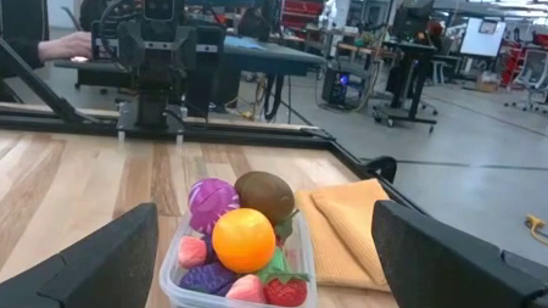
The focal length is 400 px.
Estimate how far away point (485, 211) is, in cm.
274.4
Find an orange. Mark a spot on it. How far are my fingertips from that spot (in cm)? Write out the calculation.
Where the fingertips would meet: pixel (268, 216), depth ≈ 10.9 cm
Orange: pixel (242, 236), depth ≈ 32.0 cm
Forward = object depth − fingertip depth = 32.0 − 10.9 = 21.1 cm
Right of the fingertips ≈ 0.0 cm
Down from the fingertips ≈ 5.2 cm
Straight-line distance = √(forward² + right² + down²) = √(21.1² + 0.0² + 5.2²) = 21.7 cm
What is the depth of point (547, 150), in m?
4.48
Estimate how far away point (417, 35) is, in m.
4.52
